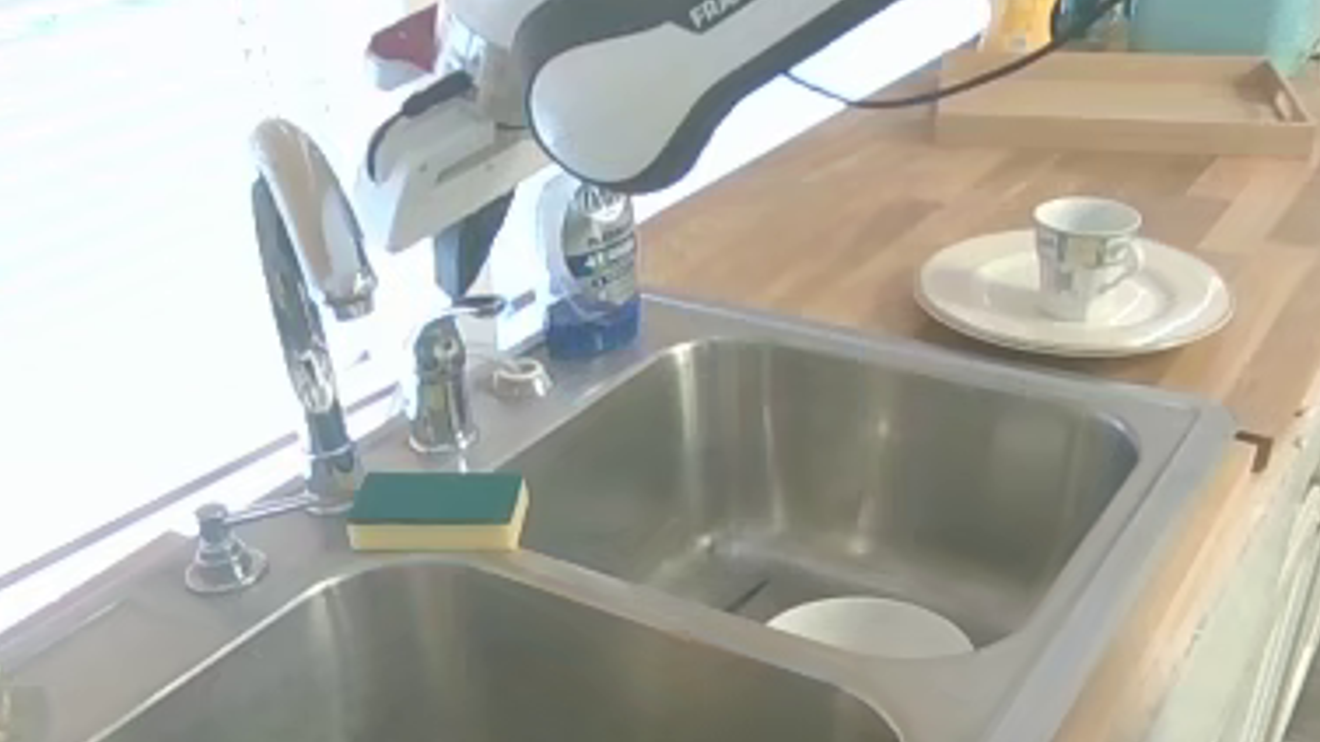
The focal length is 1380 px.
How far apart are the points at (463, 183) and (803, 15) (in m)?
0.276
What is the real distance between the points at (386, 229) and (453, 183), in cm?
4.8
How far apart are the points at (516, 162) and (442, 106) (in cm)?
8.4
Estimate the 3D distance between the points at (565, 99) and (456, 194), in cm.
18.5
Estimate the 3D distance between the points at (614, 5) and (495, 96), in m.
0.159
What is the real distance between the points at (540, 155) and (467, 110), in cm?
8.9
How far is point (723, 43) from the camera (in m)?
0.591
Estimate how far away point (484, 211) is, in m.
0.848
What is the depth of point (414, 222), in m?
0.773
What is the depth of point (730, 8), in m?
0.580
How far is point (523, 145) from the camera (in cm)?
81.3
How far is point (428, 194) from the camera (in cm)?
76.5
